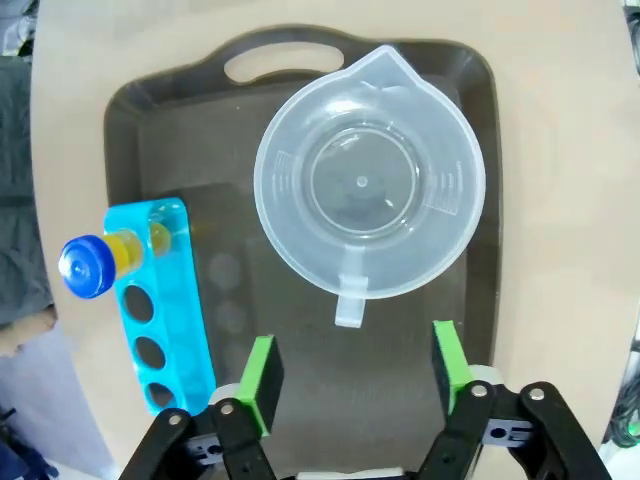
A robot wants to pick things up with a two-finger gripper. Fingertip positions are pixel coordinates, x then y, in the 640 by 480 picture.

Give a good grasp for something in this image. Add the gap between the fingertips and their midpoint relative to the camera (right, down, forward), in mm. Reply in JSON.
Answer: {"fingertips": [[346, 205], [448, 94]], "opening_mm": 75, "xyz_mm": [37, -46, 168]}

